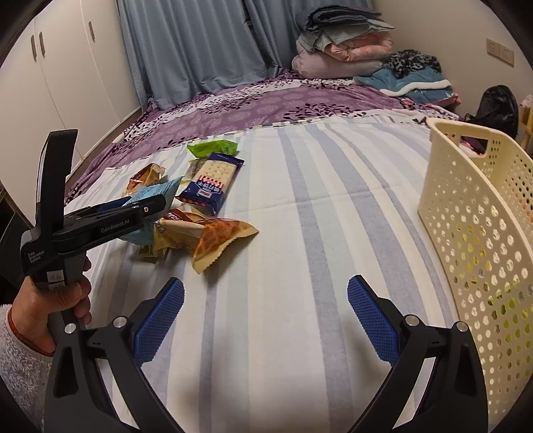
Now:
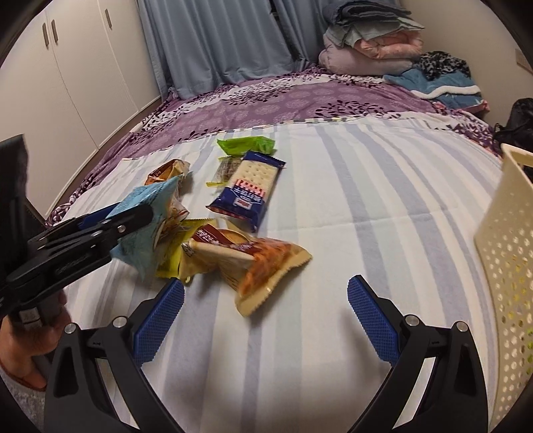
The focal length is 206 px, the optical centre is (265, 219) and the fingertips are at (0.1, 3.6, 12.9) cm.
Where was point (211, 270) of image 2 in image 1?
[179, 247]
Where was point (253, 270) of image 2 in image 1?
[203, 235]
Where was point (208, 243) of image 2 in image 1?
[174, 220]
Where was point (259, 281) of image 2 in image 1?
[210, 247]
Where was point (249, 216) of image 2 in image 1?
[209, 203]
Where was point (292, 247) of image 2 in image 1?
[240, 223]
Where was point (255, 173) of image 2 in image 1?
[216, 170]
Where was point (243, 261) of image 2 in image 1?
[198, 231]
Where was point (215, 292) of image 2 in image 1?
[182, 264]
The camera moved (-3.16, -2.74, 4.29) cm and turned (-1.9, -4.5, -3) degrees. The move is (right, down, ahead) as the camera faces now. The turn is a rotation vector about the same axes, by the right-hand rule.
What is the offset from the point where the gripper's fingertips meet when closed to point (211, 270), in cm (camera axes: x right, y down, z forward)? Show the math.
Same point in image 1: (179, 247)
Lens distortion: small
With the camera's turn undone = (179, 247) rotated by (1.9, 4.5, 3) degrees = (197, 235)
Disparity in y = 235 - 270 = -35 px
Pixels from centre = 235 - 219 = 16 px
Depth = (focal length * move down - pixels from centre * move ahead) / disparity = (206 * (-2.74) - 16 * 4.29) / (-35) = (-564.44 - 68.64) / (-35) = -633.08 / (-35) = 18.1 cm
Right of the camera ~ -5.0 cm
Down from the camera ~ 4.7 cm
From the fingertips = (right, down, depth) - fingertips = (-5.0, 4.7, 18.1) - (0.1, 3.6, 12.9) = (-5.1, 1.1, 5.2) cm
Is that point where the fingertips would close? no
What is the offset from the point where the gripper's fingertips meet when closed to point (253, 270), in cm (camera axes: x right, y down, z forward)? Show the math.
Same point in image 1: (203, 235)
Lens distortion: small
With the camera's turn undone = (203, 235) rotated by (1.9, 4.5, 3) degrees = (220, 225)
Disparity in y = 225 - 270 = -45 px
Pixels from centre = 225 - 219 = 6 px
Depth = (focal length * move down - pixels from centre * move ahead) / disparity = (206 * (-2.74) - 6 * 4.29) / (-45) = (-564.44 - 25.74) / (-45) = -590.18 / (-45) = 13.1 cm
Right of the camera = (x - centre x) * depth / focal length = (253 - 265) * 13.1 / 206 = -0.8 cm
Down from the camera = (y - centre y) * depth / focal length = (270 - 219) * 13.1 / 206 = 3.2 cm
From the fingertips = (right, down, depth) - fingertips = (-0.8, 3.2, 13.1) - (0.1, 3.6, 12.9) = (-0.9, -0.4, 0.2) cm
Is that point where the fingertips would close? yes
